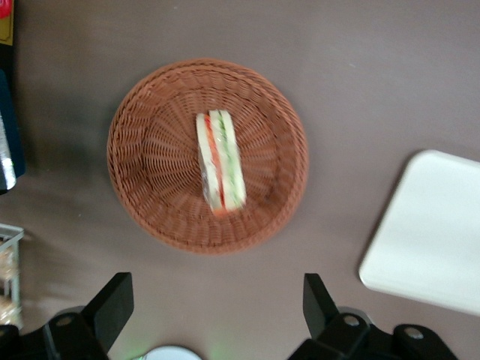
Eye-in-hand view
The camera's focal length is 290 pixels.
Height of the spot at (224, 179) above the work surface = 10.6 centimetres
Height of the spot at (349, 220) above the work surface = 0.0 centimetres
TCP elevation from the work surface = 32.6 centimetres
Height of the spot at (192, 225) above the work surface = 2.2 centimetres
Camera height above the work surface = 46.4 centimetres
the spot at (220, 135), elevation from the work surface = 6.2 centimetres
